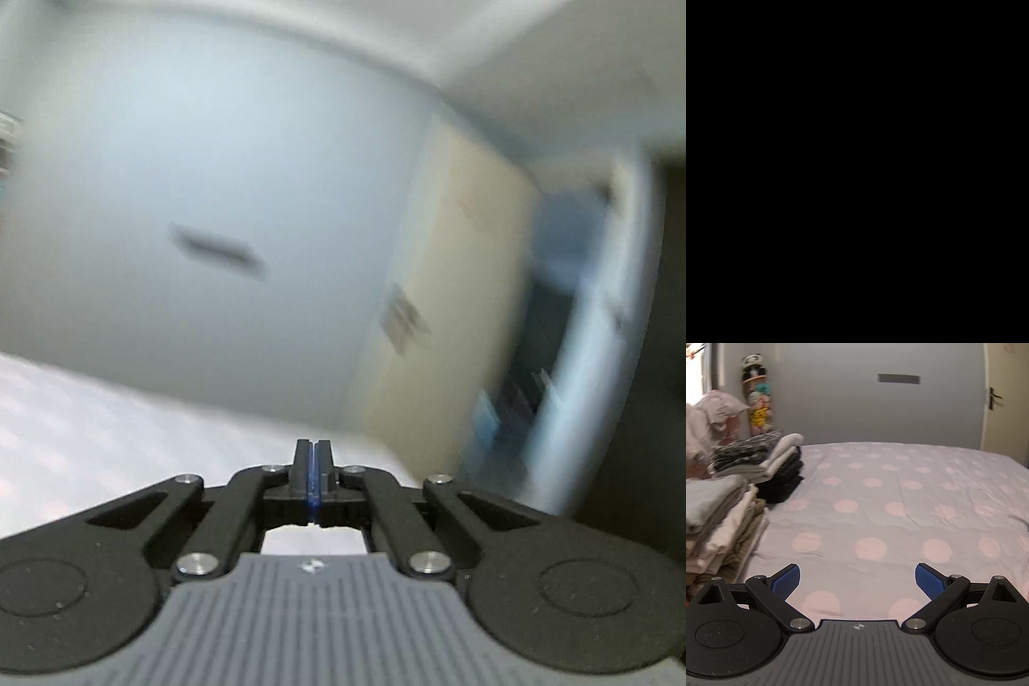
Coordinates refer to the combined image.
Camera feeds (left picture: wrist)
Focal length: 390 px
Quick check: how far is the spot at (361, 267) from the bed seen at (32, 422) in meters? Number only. 1.58
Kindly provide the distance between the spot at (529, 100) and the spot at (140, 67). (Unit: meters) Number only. 2.06
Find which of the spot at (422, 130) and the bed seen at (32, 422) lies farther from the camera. spot at (422, 130)
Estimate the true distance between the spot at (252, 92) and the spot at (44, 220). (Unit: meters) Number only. 1.26
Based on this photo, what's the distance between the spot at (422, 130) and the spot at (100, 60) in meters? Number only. 1.83
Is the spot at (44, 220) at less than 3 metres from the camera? yes
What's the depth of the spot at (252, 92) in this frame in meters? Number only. 1.68
